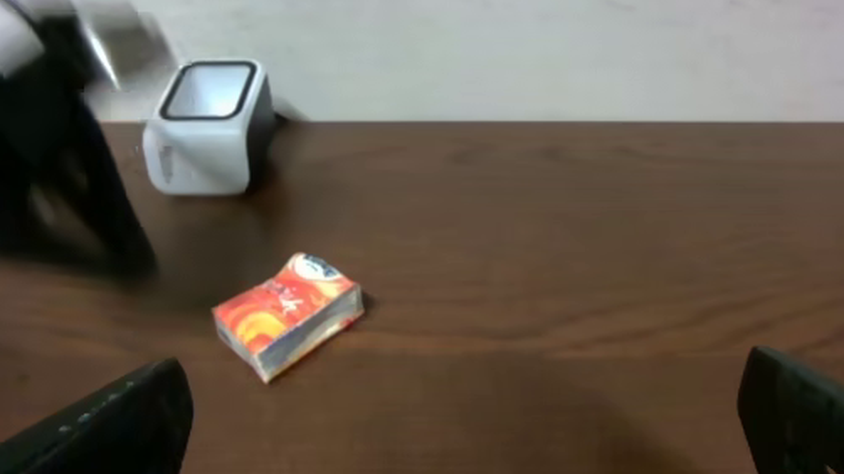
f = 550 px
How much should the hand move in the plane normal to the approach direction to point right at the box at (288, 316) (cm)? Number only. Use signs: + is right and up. [-9.4, -11.1]
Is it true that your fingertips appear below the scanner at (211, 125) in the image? yes
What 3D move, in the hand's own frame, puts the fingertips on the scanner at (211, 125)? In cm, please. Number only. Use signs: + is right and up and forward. [-20.1, -5.3, 35.4]
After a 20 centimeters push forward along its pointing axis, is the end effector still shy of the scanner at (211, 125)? yes
